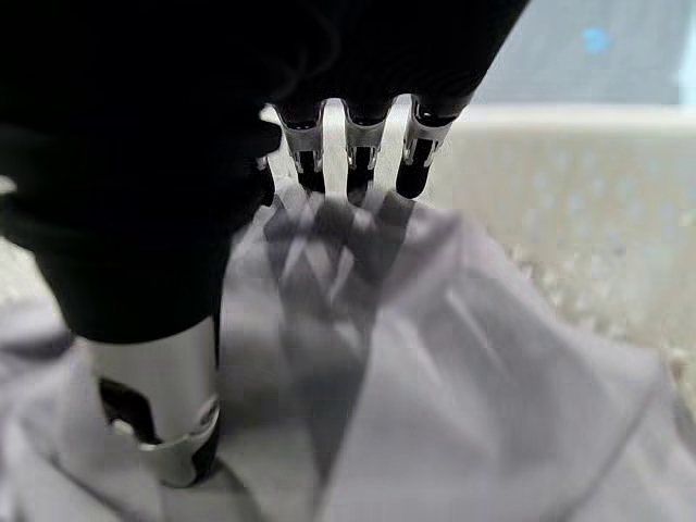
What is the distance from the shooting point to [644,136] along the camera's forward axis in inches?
5.21

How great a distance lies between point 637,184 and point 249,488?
0.181 m

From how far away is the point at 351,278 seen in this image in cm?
11.5

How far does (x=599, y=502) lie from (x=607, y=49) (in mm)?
453

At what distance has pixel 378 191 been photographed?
132mm

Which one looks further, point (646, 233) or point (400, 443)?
point (646, 233)

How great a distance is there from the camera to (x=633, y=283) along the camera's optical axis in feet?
0.517

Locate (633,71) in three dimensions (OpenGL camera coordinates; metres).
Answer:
(0.311, 0.212, -0.347)

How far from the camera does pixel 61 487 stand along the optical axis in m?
0.076

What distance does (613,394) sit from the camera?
105 millimetres

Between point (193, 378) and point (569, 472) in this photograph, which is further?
point (569, 472)

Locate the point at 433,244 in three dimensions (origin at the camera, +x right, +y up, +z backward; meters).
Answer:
(0.038, 0.012, -0.125)

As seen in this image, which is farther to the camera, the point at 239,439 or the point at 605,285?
the point at 605,285

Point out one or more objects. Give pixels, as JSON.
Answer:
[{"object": "grey garment", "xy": [435, 371]}]

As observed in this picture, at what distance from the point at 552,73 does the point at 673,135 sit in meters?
0.325

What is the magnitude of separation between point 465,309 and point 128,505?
10.6 cm

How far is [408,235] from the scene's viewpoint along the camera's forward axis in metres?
0.126

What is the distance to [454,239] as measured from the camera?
12.7 cm
